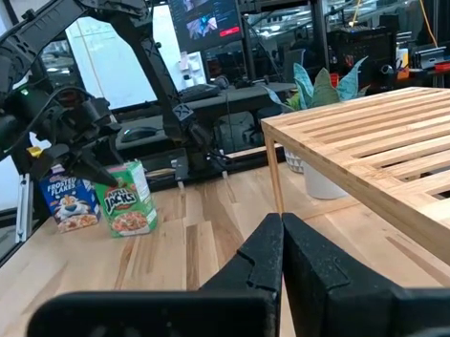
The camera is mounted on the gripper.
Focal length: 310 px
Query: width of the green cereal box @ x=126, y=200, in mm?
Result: 83 millimeters.
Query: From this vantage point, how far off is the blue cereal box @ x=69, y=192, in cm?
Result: 58.9 centimeters.
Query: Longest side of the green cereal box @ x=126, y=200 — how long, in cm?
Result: 12.7 centimeters.
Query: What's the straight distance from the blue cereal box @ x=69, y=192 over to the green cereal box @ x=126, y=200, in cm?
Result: 14.8 centimeters.
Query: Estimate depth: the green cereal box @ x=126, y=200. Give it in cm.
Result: 53.0 centimeters.
